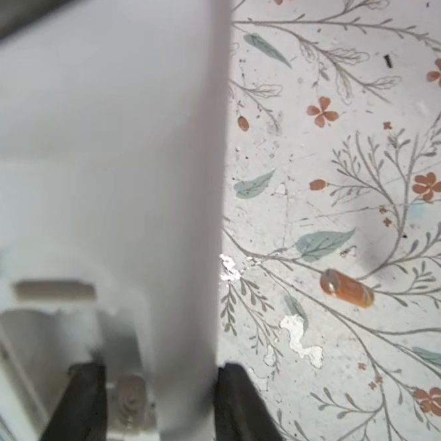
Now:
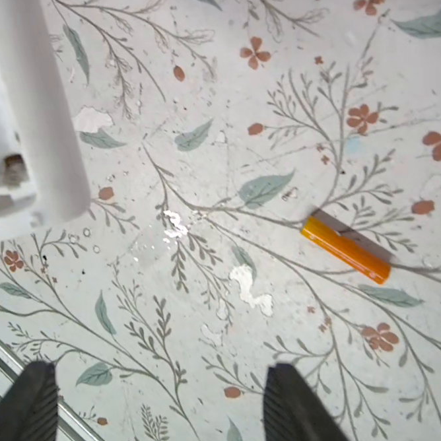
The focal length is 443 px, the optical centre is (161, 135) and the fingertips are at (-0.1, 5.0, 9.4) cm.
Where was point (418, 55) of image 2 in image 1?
out of view
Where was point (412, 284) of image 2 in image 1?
out of view
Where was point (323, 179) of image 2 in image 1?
[384, 240]
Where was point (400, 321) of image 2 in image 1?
out of view
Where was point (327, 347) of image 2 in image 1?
[376, 405]
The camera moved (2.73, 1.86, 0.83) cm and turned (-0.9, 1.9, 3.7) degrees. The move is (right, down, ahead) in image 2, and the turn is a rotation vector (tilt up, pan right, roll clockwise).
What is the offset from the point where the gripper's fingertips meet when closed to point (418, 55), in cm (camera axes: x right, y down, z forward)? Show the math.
Match in image 1: out of view, so can't triangulate
Estimated depth: about 19.4 cm
Right of the camera: about 11.3 cm
Down from the camera: about -3.3 cm
Offset = (right, down, depth) - fingertips = (11.3, -3.3, 19.4) - (-0.1, 5.0, 9.4) = (11.4, -8.3, 10.0) cm
Between the fingers? no
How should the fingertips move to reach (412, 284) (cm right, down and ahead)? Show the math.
Match in image 1: out of view, so can't triangulate
Estimated depth: about 21.1 cm
Right of the camera: about 12.0 cm
Down from the camera: about 6.7 cm
Offset = (right, down, depth) - fingertips = (12.0, 6.7, 21.1) - (-0.1, 5.0, 9.4) = (12.1, 1.7, 11.7) cm
Between the fingers? no
